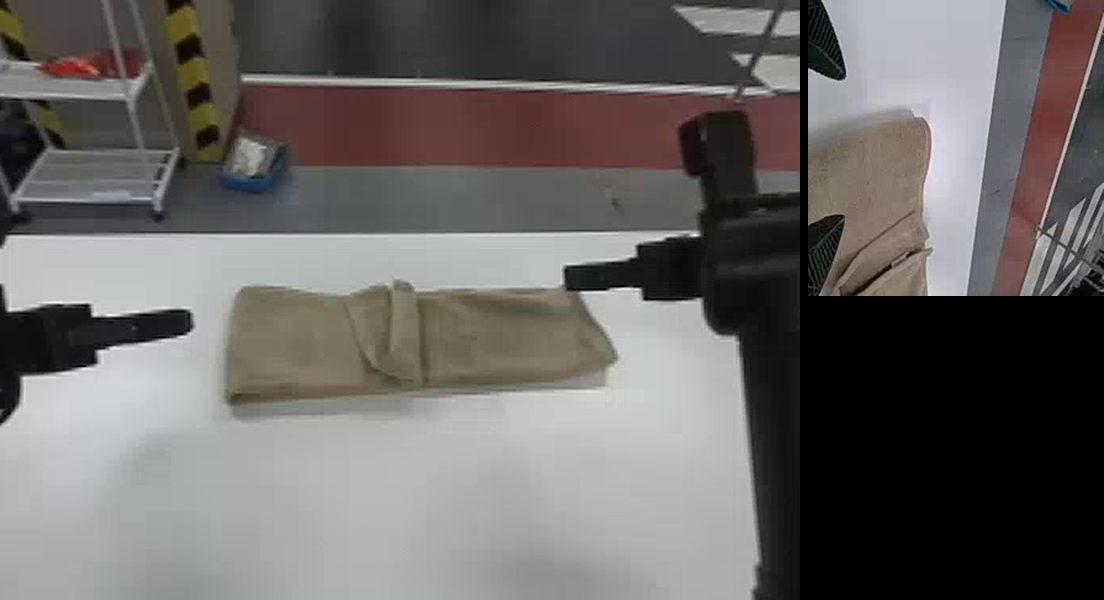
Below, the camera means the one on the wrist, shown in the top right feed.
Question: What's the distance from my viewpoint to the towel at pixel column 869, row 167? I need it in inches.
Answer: 12.2 inches

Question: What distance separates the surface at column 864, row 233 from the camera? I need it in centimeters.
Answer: 35.4 centimeters

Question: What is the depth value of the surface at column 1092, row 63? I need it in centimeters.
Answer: 259.4 centimeters

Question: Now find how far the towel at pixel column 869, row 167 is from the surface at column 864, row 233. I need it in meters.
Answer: 0.104 meters

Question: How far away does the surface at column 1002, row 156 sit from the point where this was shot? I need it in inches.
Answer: 83.8 inches

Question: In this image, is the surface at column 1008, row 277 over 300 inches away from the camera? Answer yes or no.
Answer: no

